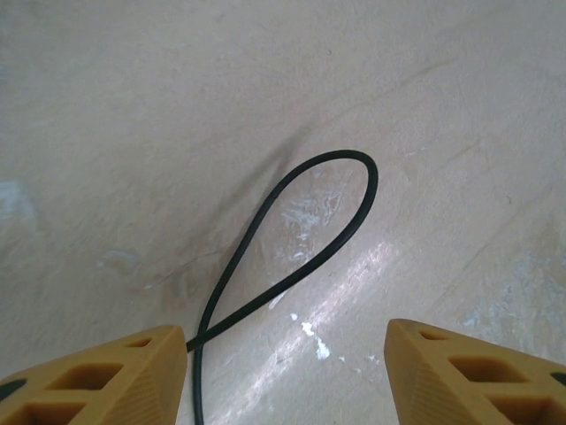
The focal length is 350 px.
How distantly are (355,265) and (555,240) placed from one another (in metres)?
0.129

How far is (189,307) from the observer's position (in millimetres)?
130

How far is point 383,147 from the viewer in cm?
15.8

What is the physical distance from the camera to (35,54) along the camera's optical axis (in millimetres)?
116

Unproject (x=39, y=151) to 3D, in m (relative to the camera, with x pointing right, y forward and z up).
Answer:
(-0.081, 0.115, 0.020)

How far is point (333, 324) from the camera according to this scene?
14.8 centimetres

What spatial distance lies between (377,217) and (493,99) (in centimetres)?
9.5

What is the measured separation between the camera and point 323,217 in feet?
0.484

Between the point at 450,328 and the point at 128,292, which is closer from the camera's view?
the point at 128,292

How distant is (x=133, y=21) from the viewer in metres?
0.126

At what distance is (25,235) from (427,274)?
0.165m

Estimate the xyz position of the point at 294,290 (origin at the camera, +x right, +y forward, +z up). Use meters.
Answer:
(0.006, 0.143, -0.033)

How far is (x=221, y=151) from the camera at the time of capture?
5.30 inches

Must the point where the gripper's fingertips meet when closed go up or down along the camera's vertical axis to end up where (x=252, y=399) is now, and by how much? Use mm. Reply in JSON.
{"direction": "down", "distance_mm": 41}

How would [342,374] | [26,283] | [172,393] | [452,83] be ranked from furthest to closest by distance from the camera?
[452,83], [342,374], [26,283], [172,393]

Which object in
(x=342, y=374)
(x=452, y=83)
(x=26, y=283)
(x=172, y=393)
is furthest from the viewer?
(x=452, y=83)

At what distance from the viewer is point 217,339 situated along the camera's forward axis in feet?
0.435

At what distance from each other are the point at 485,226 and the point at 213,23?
0.525 ft

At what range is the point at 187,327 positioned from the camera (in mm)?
129

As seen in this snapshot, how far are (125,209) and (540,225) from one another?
210 millimetres

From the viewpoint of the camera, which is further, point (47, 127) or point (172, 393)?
point (47, 127)

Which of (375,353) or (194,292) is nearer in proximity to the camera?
(194,292)

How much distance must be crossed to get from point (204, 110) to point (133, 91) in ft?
0.086

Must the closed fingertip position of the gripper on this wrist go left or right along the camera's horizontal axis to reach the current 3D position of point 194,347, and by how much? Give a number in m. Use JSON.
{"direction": "left", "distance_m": 0.032}

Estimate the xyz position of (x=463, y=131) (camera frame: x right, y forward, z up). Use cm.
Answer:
(9.3, 17.3, 4.0)

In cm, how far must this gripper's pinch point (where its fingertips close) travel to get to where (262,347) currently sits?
4.9

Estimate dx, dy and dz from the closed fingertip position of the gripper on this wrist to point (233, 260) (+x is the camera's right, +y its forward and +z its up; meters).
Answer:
(-0.019, 0.040, 0.015)
